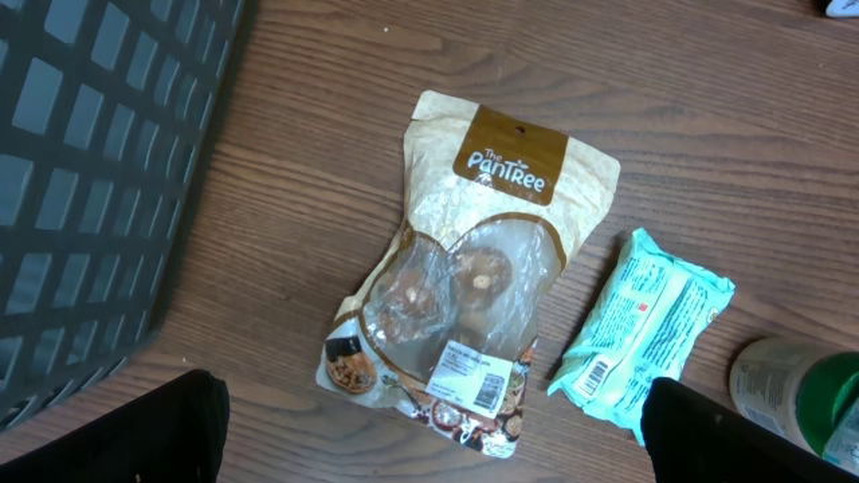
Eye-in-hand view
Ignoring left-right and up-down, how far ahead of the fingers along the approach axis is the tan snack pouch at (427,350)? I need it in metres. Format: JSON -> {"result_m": 0.153}
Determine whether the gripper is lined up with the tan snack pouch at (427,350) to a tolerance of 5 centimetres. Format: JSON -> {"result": false}
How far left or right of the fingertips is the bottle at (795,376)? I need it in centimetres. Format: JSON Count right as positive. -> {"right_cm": 21.7}
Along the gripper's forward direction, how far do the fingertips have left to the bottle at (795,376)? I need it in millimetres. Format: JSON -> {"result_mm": 125}
